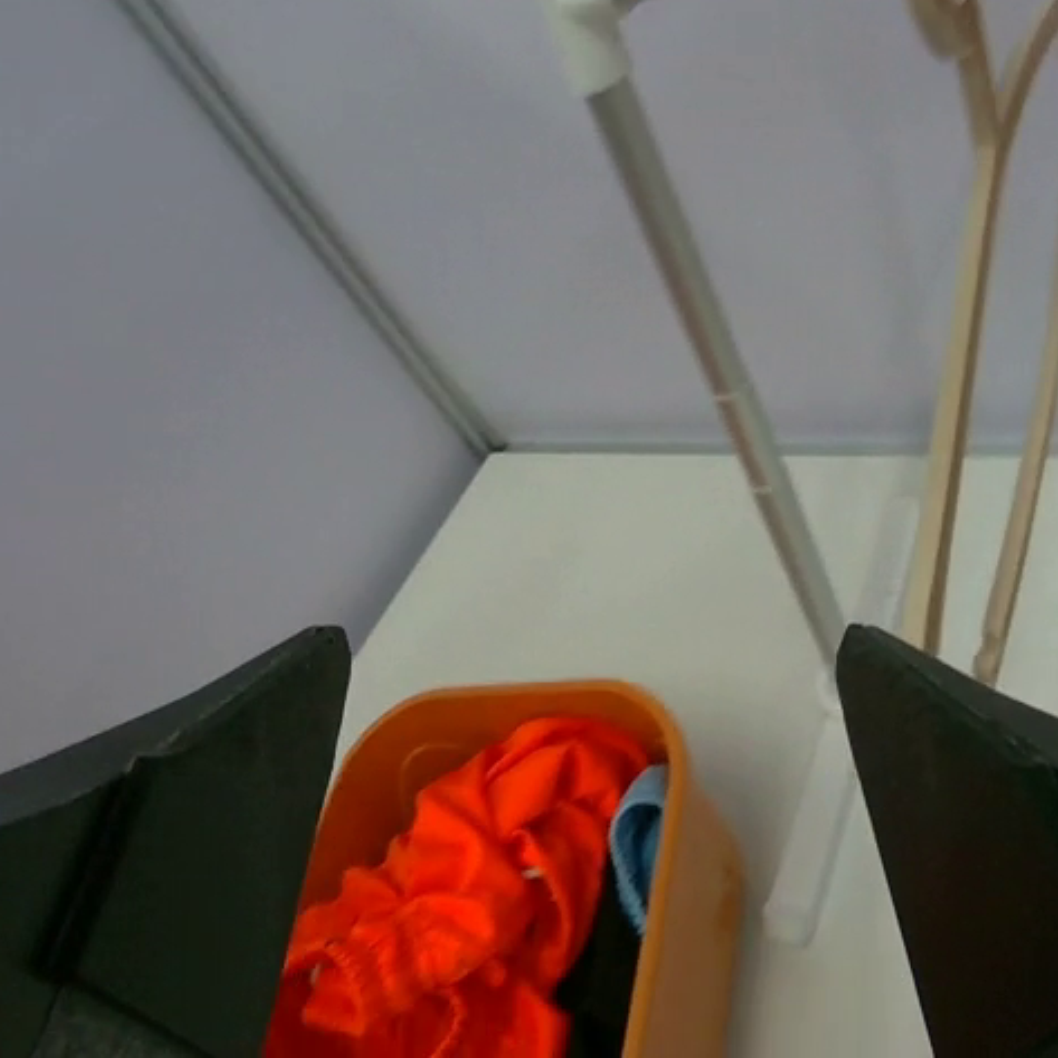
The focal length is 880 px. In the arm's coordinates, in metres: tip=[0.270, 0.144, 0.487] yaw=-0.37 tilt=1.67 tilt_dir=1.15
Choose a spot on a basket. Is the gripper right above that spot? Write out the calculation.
Basket: pixel (694, 880)
Where the gripper would land: below the picture
Offset right in the picture ≈ -0.118 m
Offset up in the picture ≈ 0.126 m
Picture right, in the arm's axes = (cos(yaw), sin(yaw)) = (cos(-0.37), sin(-0.37)) = (0.932, -0.362)
Picture up, in the arm's axes = (-sin(yaw), cos(yaw)) = (0.362, 0.932)
Move = offset right × picture right + offset up × picture up = -0.118 × (0.932, -0.362) + 0.126 × (0.362, 0.932) = (-0.064, 0.160) m
Target = tip + move = (0.270, 0.144) + (-0.064, 0.160) = (0.206, 0.304) m
Distance to move = √((-0.064)² + 0.160²) = 0.172 m
Lined up (within 0.02 m)? 0.172 ≥ 0.02, so no
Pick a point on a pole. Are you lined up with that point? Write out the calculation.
Pole: pixel (705, 343)
Where the gripper would land: below the picture
Offset right in the picture ≈ -0.003 m
Offset up in the picture ≈ 0.270 m
Picture right, in the arm's axes = (cos(yaw), sin(yaw)) = (cos(-0.37), sin(-0.37)) = (0.932, -0.362)
Picture up, in the arm's axes = (-sin(yaw), cos(yaw)) = (0.362, 0.932)
Move = offset right × picture right + offset up × picture up = -0.003 × (0.932, -0.362) + 0.270 × (0.362, 0.932) = (0.095, 0.253) m
Target = tip + move = (0.270, 0.144) + (0.095, 0.253) = (0.365, 0.397) m
Distance to move = √(0.095² + 0.253²) = 0.270 m
Lined up (within 0.02 m)? 0.270 ≥ 0.02, so no
